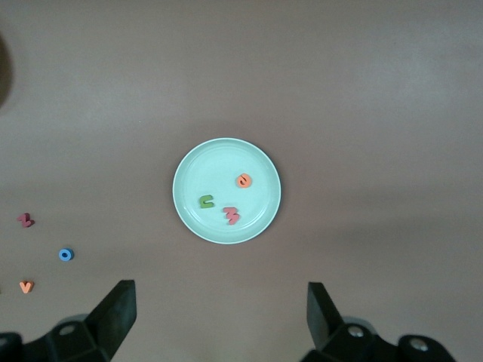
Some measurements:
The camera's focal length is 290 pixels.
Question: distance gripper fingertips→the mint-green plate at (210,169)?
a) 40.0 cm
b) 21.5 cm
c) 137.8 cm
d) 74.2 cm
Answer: a) 40.0 cm

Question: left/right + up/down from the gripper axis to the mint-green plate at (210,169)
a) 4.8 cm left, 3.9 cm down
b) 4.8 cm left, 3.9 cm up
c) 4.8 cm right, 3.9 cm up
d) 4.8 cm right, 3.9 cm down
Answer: b) 4.8 cm left, 3.9 cm up

